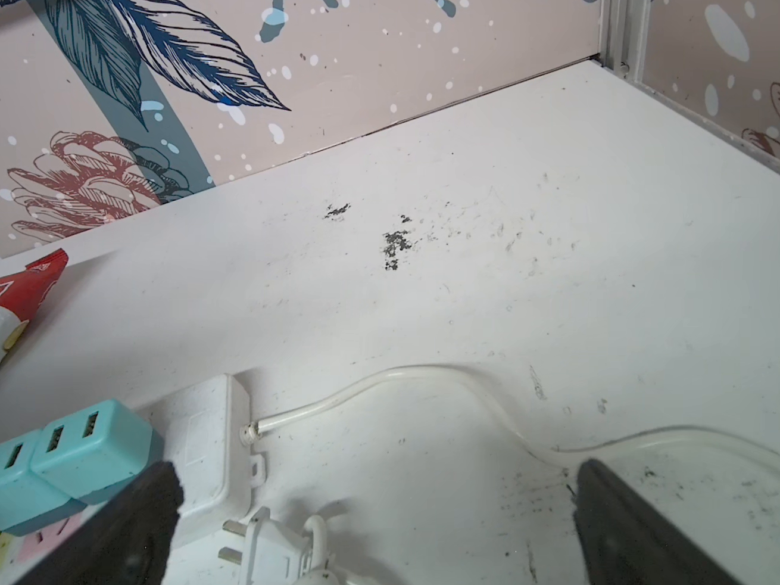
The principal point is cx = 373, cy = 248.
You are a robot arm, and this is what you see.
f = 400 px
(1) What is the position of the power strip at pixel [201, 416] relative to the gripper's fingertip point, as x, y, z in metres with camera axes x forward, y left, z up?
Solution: (0.149, 0.105, -0.044)
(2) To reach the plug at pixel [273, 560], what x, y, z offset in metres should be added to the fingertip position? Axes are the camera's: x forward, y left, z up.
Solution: (0.091, 0.047, -0.084)
